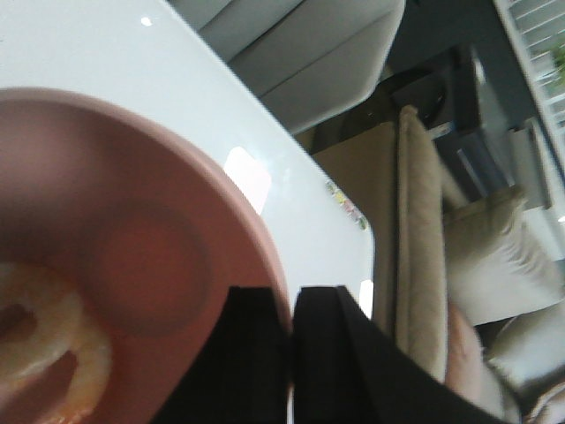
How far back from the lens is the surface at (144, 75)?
51.5 cm
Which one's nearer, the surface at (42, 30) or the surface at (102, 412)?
the surface at (102, 412)
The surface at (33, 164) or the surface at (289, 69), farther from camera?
the surface at (289, 69)
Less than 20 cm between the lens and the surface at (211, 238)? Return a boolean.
true
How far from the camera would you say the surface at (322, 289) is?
10.7 cm
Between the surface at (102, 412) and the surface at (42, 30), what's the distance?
40.5 cm
